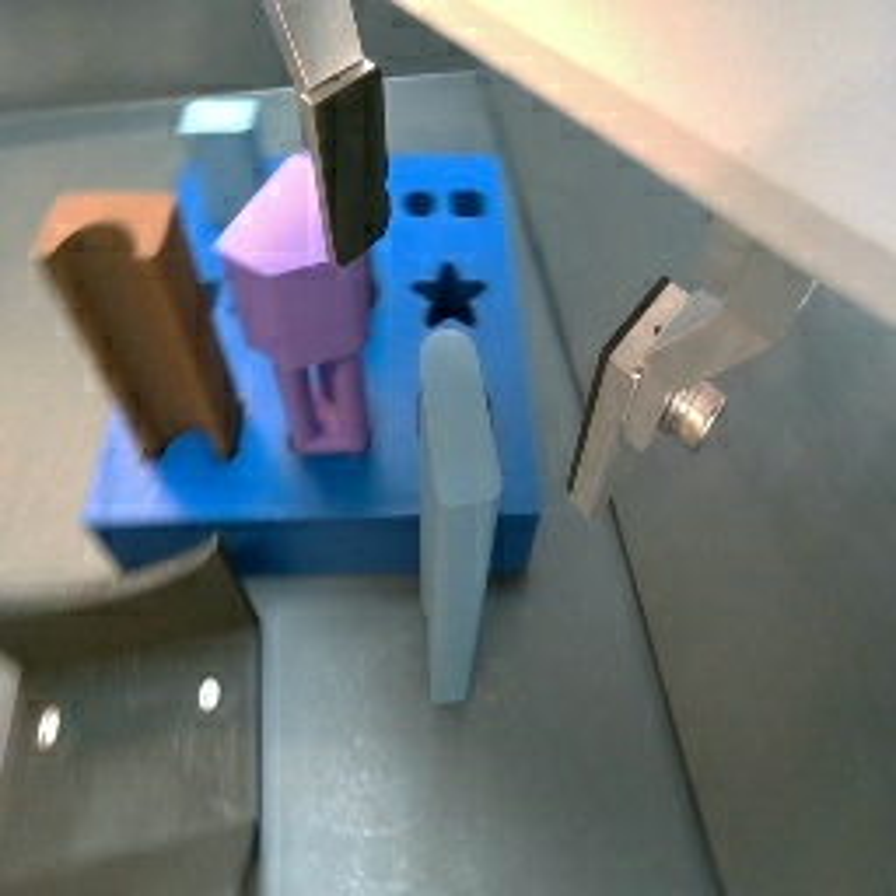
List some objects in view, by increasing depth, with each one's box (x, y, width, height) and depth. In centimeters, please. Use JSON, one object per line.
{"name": "light blue block", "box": [420, 329, 80, 375], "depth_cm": 16.4}
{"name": "purple block", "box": [217, 154, 154, 301], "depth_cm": 21.4}
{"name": "brown block", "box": [35, 192, 207, 266], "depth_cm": 22.3}
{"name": "light blue block", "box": [178, 98, 84, 130], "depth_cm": 32.6}
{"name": "blue board with holes", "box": [84, 158, 455, 416], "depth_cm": 35.5}

